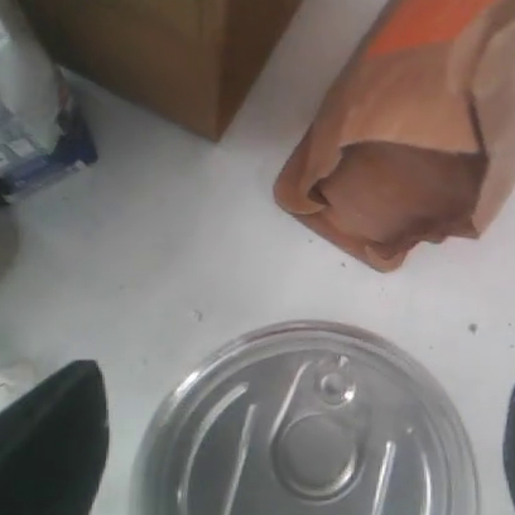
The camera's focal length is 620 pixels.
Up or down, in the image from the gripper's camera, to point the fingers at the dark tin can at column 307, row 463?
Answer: Down
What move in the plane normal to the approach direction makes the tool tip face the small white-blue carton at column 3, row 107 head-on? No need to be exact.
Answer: Left: 9 centimetres; up: 5 centimetres
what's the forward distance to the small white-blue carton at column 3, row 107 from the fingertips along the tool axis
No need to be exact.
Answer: About 9 centimetres
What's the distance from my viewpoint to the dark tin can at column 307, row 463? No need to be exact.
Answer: About 14 centimetres
